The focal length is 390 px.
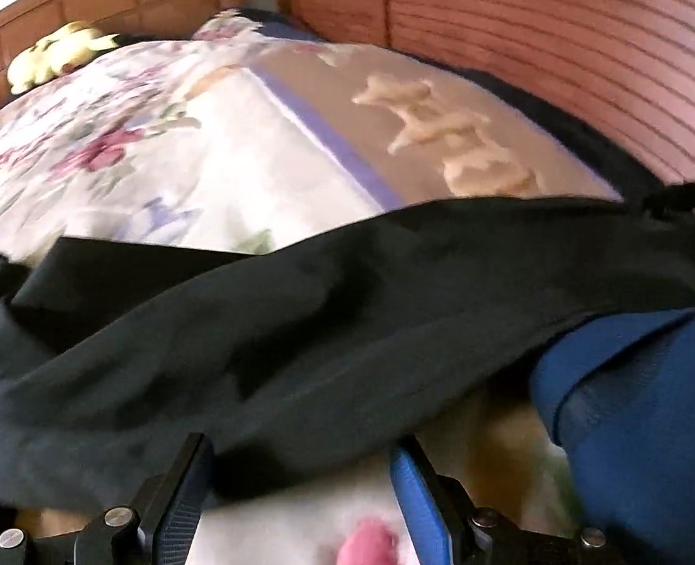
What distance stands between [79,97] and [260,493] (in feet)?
3.98

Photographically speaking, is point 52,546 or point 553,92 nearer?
point 52,546

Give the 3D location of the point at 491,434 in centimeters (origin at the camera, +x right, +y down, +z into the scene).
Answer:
(5.0, 4.9, 12.4)

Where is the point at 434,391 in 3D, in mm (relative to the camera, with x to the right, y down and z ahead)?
(25, 30, 111)

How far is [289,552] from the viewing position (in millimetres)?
112

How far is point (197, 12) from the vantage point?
1.23m

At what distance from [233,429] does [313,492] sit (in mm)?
36

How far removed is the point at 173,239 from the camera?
0.920ft

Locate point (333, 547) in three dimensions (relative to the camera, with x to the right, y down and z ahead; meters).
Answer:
(-0.003, 0.085, 0.111)

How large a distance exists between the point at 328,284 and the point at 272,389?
4.2 cm

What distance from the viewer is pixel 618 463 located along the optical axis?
0.08 metres

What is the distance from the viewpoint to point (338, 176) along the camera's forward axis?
27.1 centimetres

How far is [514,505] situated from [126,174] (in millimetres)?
444

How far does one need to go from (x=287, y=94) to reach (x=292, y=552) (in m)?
0.38

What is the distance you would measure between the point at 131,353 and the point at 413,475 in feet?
0.37

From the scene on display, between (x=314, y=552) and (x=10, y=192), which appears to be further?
(x=10, y=192)

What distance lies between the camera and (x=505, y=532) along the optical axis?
6.6 cm

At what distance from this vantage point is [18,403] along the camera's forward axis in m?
0.13

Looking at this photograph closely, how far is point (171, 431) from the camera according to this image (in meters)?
0.13

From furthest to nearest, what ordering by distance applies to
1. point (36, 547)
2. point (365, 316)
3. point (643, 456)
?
point (365, 316)
point (643, 456)
point (36, 547)

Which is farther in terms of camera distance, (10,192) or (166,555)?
(10,192)

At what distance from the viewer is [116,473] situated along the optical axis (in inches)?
4.73

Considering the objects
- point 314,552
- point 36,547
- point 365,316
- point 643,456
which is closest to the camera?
point 36,547
